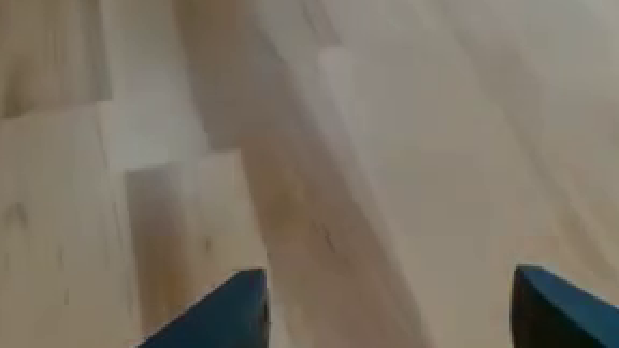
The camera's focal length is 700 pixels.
Question: depth of the surface at (420,241)
Answer: about 9.7 inches

Question: Report the depth value at the surface at (76,187).
Answer: about 10.3 inches

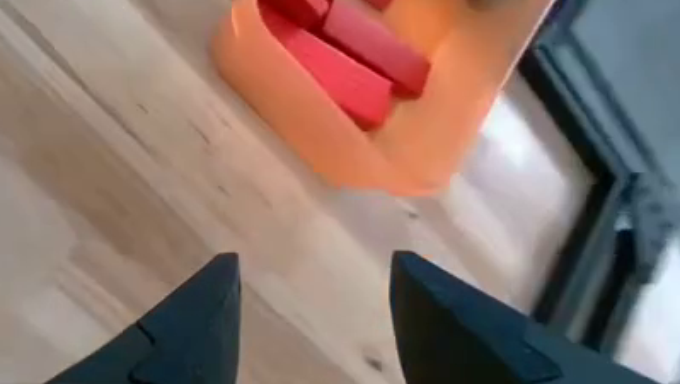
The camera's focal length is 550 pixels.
Question: depth of the surface at (70,178)
Answer: about 9.1 inches

Question: Report the depth value at the surface at (46,147).
Answer: about 8.9 inches

